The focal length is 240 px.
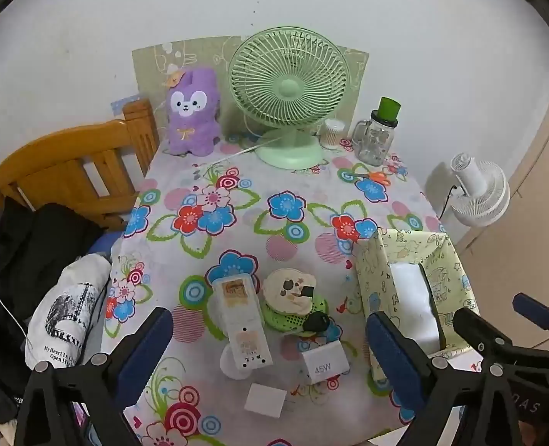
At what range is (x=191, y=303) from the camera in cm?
33.0

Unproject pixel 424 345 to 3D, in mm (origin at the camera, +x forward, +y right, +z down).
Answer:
(295, 252, 195)

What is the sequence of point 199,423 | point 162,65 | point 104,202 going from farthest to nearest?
1. point 104,202
2. point 162,65
3. point 199,423

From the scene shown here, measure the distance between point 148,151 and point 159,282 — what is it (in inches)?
16.62

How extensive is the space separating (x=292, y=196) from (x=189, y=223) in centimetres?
21.8

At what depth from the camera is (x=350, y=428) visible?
22.2 centimetres

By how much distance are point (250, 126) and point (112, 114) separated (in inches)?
16.30

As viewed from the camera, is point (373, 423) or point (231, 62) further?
point (231, 62)

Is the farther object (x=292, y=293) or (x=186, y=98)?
(x=186, y=98)

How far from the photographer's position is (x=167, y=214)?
43.8 cm

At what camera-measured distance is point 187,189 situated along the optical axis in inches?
19.14

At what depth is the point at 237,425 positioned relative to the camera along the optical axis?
22.1 centimetres

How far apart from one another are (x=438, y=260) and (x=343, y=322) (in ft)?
0.666

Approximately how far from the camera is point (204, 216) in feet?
1.450

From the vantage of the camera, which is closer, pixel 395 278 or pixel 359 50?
pixel 395 278

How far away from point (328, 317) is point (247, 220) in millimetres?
227

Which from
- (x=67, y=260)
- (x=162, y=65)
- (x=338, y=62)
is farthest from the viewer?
(x=67, y=260)

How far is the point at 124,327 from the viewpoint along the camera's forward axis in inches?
11.35

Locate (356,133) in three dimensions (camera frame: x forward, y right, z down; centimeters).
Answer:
(62.6, 23.7, -26.3)

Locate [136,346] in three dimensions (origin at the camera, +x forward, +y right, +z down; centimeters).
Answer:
(7.1, -5.3, 4.7)

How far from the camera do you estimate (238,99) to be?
0.411m

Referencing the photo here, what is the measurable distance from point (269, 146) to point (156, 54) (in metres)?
0.393

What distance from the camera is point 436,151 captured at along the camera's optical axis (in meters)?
0.745
